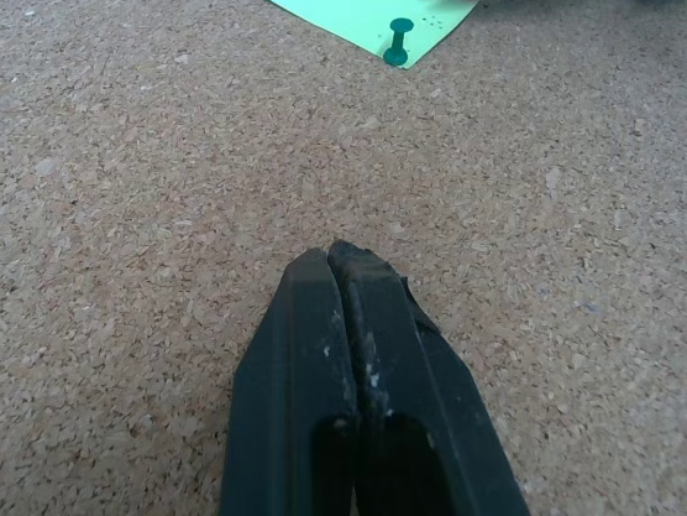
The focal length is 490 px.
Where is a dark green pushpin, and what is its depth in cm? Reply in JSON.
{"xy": [394, 55], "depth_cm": 15.3}
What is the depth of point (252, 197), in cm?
11.8
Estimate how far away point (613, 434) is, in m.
0.089
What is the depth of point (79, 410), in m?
0.088
